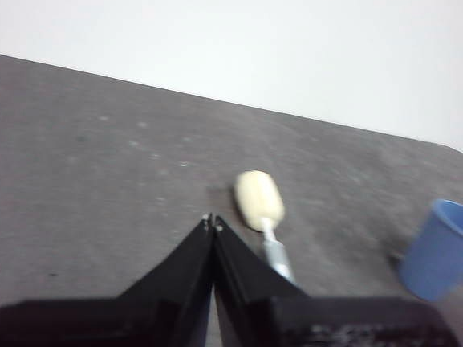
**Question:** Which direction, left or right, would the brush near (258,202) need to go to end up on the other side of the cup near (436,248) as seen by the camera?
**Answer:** right

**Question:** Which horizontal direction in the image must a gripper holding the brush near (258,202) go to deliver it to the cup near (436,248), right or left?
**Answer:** right

